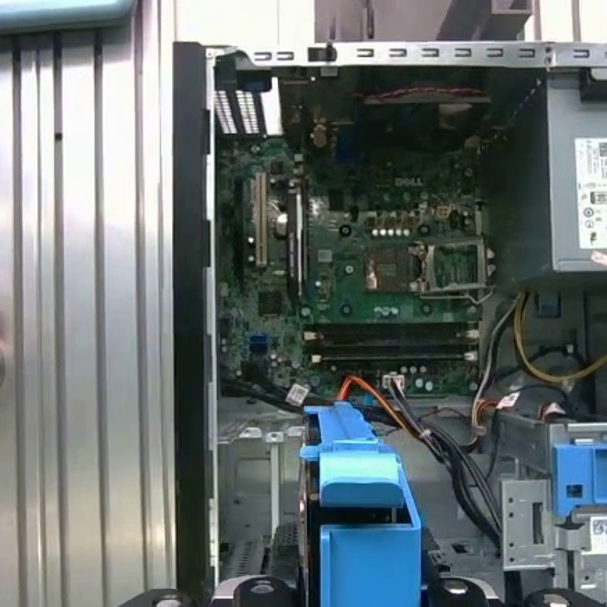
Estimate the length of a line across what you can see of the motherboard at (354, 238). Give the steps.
Actual size: about 20.1 cm
Opposite edges: (354, 160), (354, 372)
Size in the image = 372 - 160 = 212 px
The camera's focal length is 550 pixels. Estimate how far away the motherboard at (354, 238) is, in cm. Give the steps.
Distance from the camera = focal length * actual size / size in the image = 550 * 20.1 / 212 = 52.1 cm
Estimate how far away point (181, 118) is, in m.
0.362
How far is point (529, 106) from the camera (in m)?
0.410
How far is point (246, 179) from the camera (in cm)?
51.9
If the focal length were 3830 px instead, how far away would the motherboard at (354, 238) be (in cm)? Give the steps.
Distance from the camera = focal length * actual size / size in the image = 3830 * 20.1 / 212 = 363.1 cm
